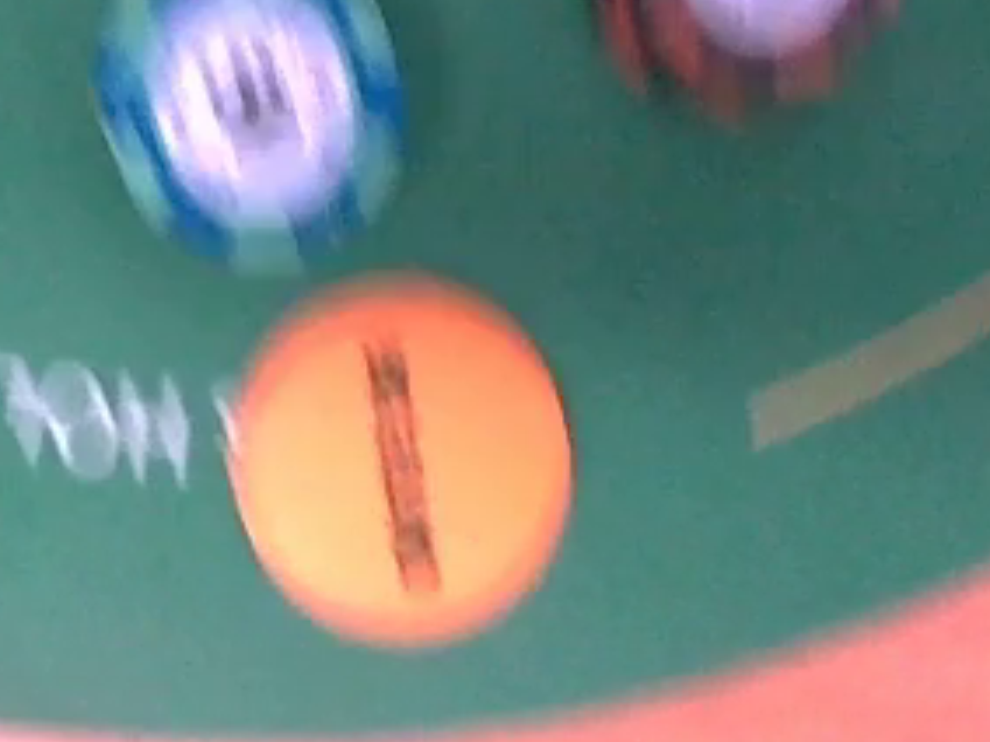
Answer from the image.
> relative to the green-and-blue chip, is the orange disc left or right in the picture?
right
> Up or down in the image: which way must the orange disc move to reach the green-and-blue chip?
up
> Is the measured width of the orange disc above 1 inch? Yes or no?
yes
